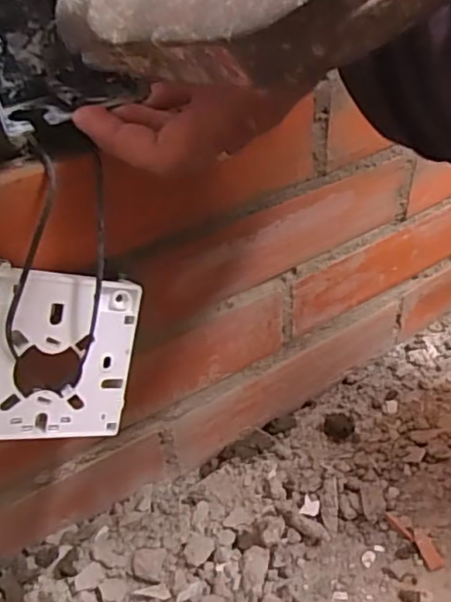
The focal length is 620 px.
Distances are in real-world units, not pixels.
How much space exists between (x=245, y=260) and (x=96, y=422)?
0.14 metres

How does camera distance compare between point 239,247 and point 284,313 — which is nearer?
point 239,247

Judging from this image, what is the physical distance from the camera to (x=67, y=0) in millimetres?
216

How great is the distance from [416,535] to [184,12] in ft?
1.25

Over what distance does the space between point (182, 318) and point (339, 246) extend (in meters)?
0.14

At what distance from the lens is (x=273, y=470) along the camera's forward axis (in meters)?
0.48

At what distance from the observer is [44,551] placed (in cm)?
42.7

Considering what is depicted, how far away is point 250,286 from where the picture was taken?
0.43m

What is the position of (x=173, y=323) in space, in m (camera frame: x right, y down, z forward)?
(-0.033, 0.015, 0.406)

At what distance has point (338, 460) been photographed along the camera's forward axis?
0.48 meters

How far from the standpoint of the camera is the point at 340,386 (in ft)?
1.80

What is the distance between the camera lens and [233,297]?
0.43 m

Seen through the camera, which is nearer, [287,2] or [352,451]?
[287,2]

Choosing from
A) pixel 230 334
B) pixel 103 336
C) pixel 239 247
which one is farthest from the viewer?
pixel 230 334

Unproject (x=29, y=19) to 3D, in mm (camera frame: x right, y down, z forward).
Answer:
(-91, -130, 304)

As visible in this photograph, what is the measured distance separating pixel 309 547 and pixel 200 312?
0.18m

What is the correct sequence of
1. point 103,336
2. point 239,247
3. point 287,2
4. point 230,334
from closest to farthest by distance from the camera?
point 287,2 < point 103,336 < point 239,247 < point 230,334

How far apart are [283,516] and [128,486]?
11.9cm

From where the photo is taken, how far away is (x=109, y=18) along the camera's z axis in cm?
20.9

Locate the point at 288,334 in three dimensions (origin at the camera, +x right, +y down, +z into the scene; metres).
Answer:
(0.050, 0.027, 0.485)

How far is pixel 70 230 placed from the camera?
12.87 inches

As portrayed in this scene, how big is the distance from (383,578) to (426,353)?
0.23 m

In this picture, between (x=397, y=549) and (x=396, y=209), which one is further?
(x=396, y=209)
